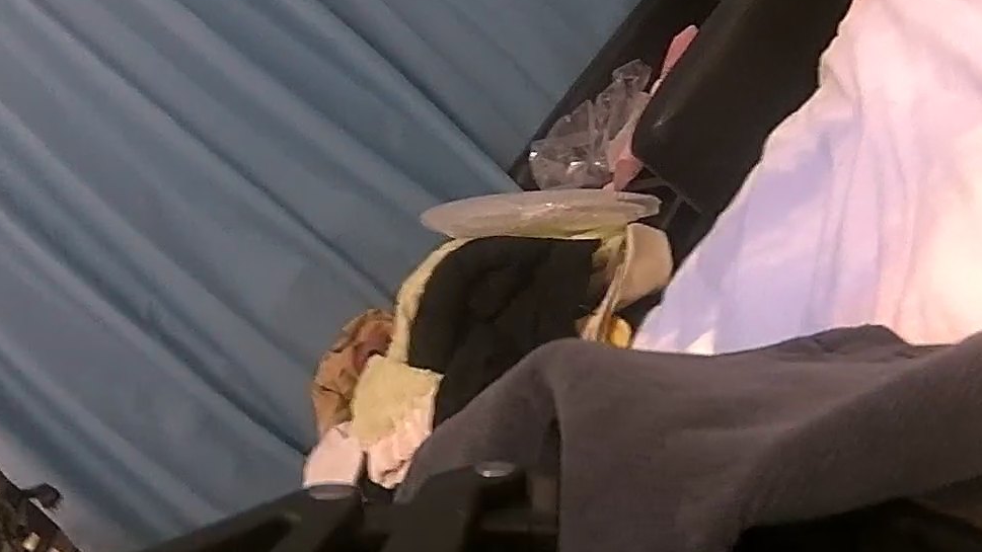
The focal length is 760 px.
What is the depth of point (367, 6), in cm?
135.6
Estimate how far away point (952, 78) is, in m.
0.356
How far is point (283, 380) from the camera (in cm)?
129.5
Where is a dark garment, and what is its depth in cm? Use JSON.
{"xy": [496, 301], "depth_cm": 98.8}
